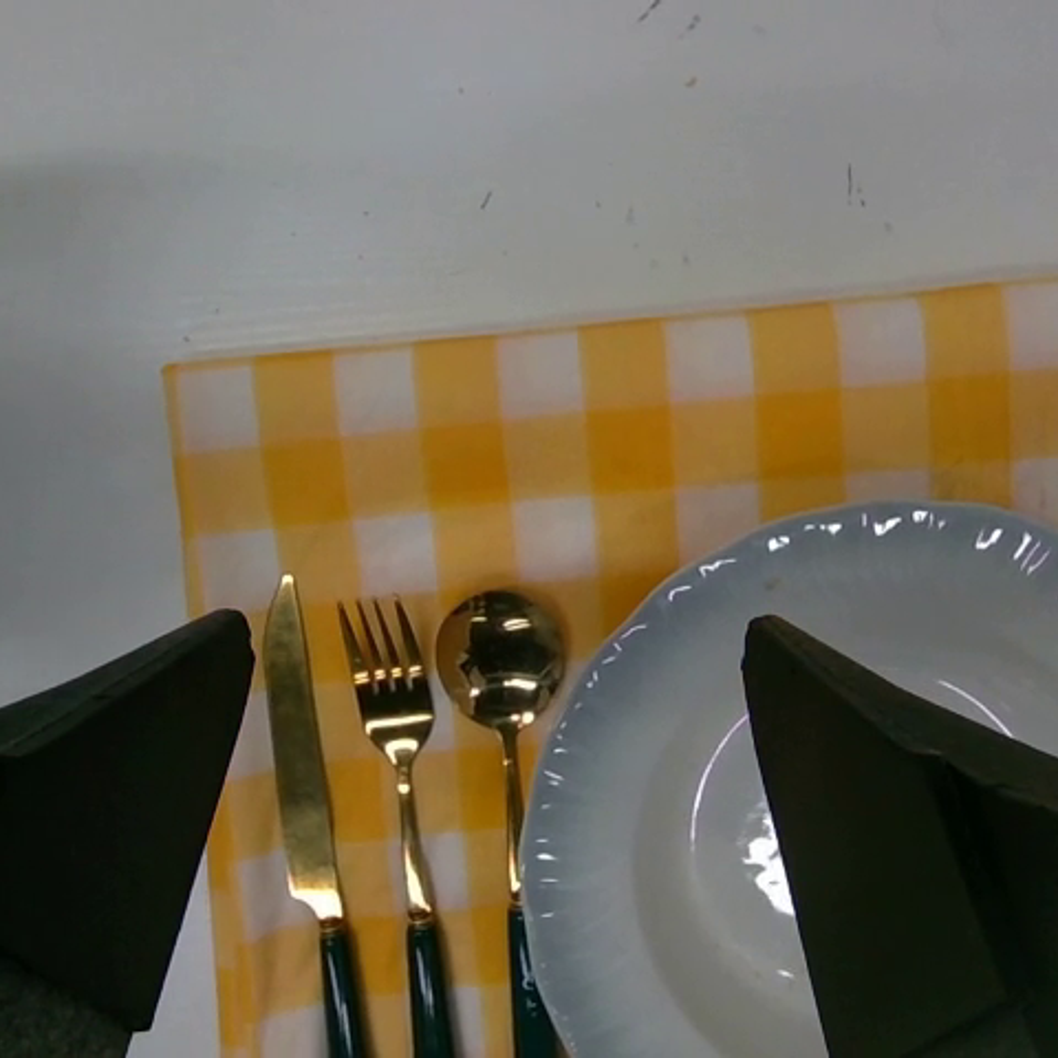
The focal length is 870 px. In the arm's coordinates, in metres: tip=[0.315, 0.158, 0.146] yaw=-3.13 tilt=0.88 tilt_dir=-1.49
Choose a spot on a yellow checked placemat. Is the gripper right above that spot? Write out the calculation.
Yellow checked placemat: pixel (530, 419)
Going straight down, the gripper lands at: (543, 585)
Gap right in the image ≈ -0.004 m
Gap up in the image ≈ 0.051 m
Image right, in the arm's axes = (cos(yaw), sin(yaw)) = (cos(-3.13), sin(-3.13)) = (-1.000, -0.012)
Image up, in the arm's axes = (-sin(yaw), cos(yaw)) = (0.012, -1.000)
Move = gap right · image right + gap up · image up = -0.004 · (-1.000, -0.012) + 0.051 · (0.012, -1.000) = (0.005, -0.051) m
Goal = tip + move = (0.315, 0.158) + (0.005, -0.051) = (0.320, 0.107) m
Length of the move = √(0.005² + (-0.051)²) = 0.051 m
Lined up (within 0.02 m)? 0.051 ≥ 0.02, so no
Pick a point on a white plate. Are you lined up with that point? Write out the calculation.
White plate: pixel (915, 607)
Going straight down, the gripper lands at: (543, 585)
Gap right in the image ≈ 0.107 m
Gap up in the image ≈ -0.004 m
Image right, in the arm's axes = (cos(yaw), sin(yaw)) = (cos(-3.13), sin(-3.13)) = (-1.000, -0.012)
Image up, in the arm's axes = (-sin(yaw), cos(yaw)) = (0.012, -1.000)
Move = gap right · image right + gap up · image up = 0.107 · (-1.000, -0.012) + (-0.004) · (0.012, -1.000) = (-0.107, 0.003) m
Goal = tip + move = (0.315, 0.158) + (-0.107, 0.003) = (0.208, 0.161) m
Length of the move = √((-0.107)² + 0.003²) = 0.107 m
Lined up (within 0.02 m)? 0.107 ≥ 0.02, so no
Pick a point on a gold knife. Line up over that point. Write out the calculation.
Gold knife: pixel (300, 750)
Going straight down, the gripper lands at: (543, 585)
Gap right in the image ≈ -0.078 m
Gap up in the image ≈ -0.054 m
Image right, in the arm's axes = (cos(yaw), sin(yaw)) = (cos(-3.13), sin(-3.13)) = (-1.000, -0.012)
Image up, in the arm's axes = (-sin(yaw), cos(yaw)) = (0.012, -1.000)
Move = gap right · image right + gap up · image up = -0.078 · (-1.000, -0.012) + (-0.054) · (0.012, -1.000) = (0.077, 0.055) m
Goal = tip + move = (0.315, 0.158) + (0.077, 0.055) = (0.392, 0.213) m
Length of the move = √(0.077² + 0.055²) = 0.095 m
Already lined up (within 0.02 m)? 0.095 ≥ 0.02, so no
